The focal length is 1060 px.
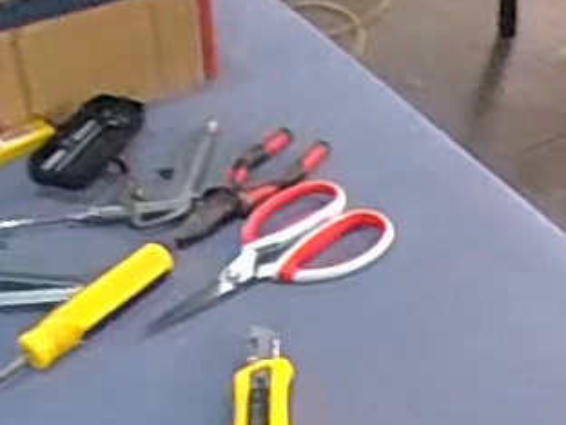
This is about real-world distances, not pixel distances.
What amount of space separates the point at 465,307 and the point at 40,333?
0.276 metres

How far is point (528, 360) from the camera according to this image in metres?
0.679

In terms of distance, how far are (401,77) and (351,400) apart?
7.311 feet

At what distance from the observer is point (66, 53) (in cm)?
88.8

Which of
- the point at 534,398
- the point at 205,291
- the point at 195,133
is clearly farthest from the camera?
the point at 195,133

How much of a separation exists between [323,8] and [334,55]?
1.647 meters

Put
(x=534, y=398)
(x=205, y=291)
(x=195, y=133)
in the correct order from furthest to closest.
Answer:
(x=195, y=133)
(x=205, y=291)
(x=534, y=398)

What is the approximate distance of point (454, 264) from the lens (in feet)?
2.410

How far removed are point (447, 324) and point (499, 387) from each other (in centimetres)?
5.8

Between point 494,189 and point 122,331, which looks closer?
point 122,331

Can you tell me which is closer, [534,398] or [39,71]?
[534,398]

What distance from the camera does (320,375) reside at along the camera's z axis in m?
0.664

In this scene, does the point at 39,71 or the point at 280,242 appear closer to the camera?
the point at 280,242

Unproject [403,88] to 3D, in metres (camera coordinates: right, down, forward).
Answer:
(0.321, -0.331, 2.796)

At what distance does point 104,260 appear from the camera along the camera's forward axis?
2.518 ft

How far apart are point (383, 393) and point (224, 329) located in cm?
11.4

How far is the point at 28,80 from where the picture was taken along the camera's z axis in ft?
2.931

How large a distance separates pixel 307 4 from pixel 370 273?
81.69 inches

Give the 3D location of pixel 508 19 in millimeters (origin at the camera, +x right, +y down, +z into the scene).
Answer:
(600, -514, 2769)

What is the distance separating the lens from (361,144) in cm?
86.3

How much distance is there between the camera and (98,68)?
2.958 ft

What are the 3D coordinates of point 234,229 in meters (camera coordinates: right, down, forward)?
(-0.034, 0.012, 0.772)

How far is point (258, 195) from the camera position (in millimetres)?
795
